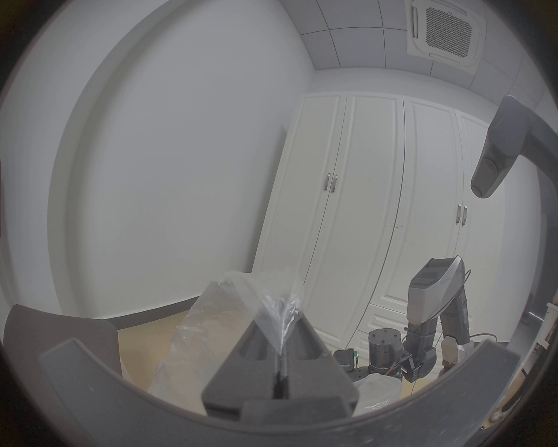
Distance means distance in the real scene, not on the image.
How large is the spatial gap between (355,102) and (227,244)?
136.8 centimetres

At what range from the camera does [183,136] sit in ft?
1.966

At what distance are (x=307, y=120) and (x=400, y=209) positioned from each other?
0.842m

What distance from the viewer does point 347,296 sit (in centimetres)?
76.4

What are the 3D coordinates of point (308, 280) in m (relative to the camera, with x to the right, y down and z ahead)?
(0.181, 0.350, 0.877)

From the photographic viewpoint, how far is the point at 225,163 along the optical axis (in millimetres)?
877

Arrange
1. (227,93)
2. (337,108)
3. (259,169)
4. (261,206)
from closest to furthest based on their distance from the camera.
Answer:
(227,93), (337,108), (259,169), (261,206)

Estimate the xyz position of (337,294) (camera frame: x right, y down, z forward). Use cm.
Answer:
(34.1, 41.3, 79.1)

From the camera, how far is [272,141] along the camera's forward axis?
120.2cm

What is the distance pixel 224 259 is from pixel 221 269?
8.0 cm

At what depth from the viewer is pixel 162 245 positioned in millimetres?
656

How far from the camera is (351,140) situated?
0.803 metres

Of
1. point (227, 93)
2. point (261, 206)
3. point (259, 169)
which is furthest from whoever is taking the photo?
point (261, 206)

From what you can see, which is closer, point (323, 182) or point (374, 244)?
point (374, 244)

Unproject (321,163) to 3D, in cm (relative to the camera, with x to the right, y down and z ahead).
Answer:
(26.7, -37.6, 88.8)

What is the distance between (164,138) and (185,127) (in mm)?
125

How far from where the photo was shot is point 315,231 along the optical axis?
34.79 inches

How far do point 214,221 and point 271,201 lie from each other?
403mm

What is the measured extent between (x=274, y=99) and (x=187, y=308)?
1.745m

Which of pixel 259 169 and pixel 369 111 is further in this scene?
pixel 259 169

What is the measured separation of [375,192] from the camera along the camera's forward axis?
732 millimetres

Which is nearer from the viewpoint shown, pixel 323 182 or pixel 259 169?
pixel 323 182

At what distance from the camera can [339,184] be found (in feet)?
2.723
